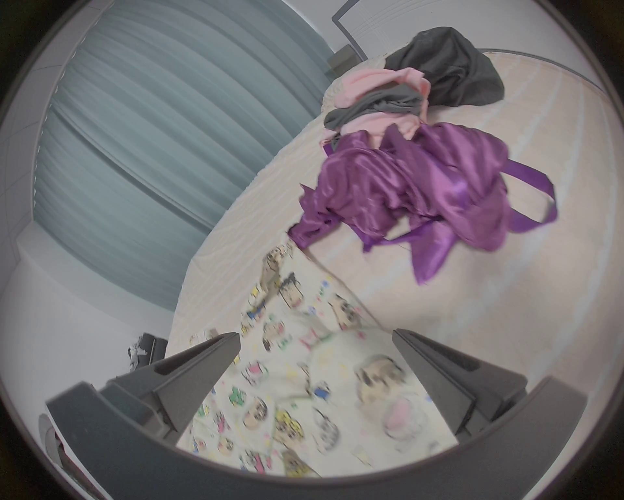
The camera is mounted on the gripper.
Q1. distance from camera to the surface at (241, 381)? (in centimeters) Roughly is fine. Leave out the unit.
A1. 21

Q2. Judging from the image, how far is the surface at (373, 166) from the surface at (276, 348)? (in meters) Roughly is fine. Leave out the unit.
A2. 0.25

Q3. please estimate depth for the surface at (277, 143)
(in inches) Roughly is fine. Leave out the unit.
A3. 43

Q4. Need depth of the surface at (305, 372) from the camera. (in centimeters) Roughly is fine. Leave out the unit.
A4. 16

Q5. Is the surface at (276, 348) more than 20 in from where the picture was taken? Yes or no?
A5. No.

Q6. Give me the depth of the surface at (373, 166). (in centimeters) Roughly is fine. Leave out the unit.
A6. 15

